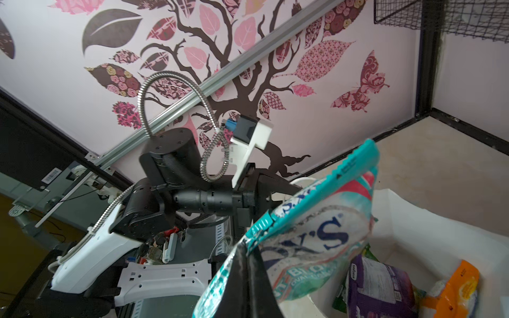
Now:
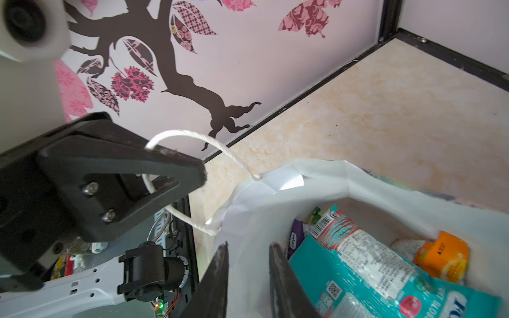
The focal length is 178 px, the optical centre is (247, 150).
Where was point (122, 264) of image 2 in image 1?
[210, 265]
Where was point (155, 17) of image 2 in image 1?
[251, 100]
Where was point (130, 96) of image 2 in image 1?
[220, 144]
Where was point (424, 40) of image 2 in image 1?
[457, 119]
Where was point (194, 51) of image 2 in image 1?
[269, 118]
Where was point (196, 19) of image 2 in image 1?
[275, 101]
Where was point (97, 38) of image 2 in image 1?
[215, 111]
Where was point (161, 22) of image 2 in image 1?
[254, 102]
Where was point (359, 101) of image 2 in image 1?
[399, 164]
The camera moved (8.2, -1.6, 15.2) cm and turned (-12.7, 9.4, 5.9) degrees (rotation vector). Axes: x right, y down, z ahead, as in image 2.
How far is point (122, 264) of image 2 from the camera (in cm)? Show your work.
Match in image 1: (210, 265)
Lens distortion: small, but non-square pixels can throw off triangulation
Depth by eye ≈ 32.5 cm
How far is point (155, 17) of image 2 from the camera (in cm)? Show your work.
Match in image 1: (251, 100)
Lens distortion: small, but non-square pixels can throw off triangulation
Depth by eye ≈ 34.1 cm
